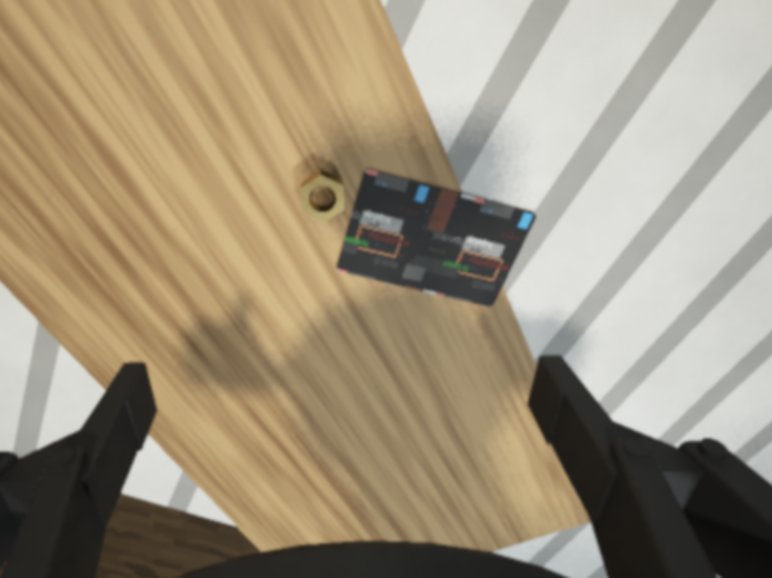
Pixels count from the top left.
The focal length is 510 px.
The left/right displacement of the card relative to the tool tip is 4.9cm to the right.
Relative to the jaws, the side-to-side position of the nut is 0.8cm to the left.
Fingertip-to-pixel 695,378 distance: 26.3cm.
